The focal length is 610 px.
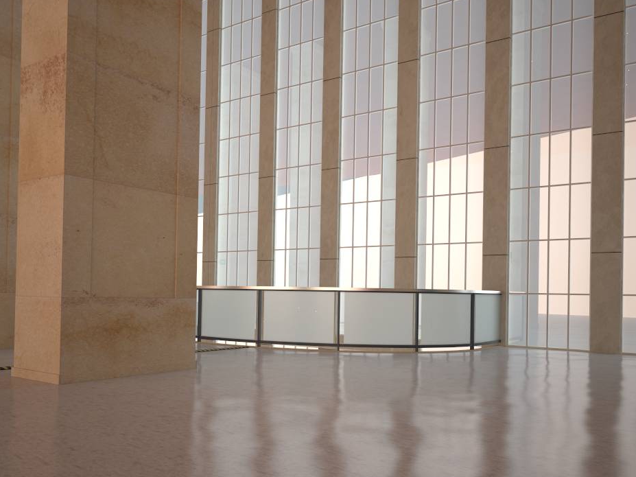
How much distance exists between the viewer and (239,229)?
2665cm

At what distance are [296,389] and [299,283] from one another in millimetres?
14623

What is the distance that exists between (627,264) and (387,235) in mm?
8011

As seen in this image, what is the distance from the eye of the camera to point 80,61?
35.0 ft

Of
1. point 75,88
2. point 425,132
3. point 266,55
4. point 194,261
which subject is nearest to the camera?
point 75,88

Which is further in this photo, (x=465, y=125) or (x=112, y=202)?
(x=465, y=125)

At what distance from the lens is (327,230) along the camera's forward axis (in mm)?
23698

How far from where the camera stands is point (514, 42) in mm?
20191

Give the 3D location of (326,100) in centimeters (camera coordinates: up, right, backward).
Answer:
(537, 32, -2427)

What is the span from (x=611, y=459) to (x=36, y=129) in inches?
401

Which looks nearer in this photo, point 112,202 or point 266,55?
point 112,202

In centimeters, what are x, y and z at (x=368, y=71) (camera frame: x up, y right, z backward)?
(627, 188, -2341)

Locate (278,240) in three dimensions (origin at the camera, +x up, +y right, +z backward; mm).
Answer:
(-96, -1655, -25305)

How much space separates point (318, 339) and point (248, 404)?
8.39 m

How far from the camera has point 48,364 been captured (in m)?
10.2

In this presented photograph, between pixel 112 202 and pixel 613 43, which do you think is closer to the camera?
pixel 112 202

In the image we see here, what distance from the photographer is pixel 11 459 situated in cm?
549

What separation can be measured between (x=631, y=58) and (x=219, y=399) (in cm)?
1594

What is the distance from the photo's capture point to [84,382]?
33.5ft

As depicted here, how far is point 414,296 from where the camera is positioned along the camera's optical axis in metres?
21.3

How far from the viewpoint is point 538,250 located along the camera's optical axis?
1908 cm

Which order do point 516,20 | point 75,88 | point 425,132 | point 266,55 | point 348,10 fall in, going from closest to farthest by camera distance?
point 75,88 < point 516,20 < point 425,132 < point 348,10 < point 266,55

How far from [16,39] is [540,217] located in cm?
1591
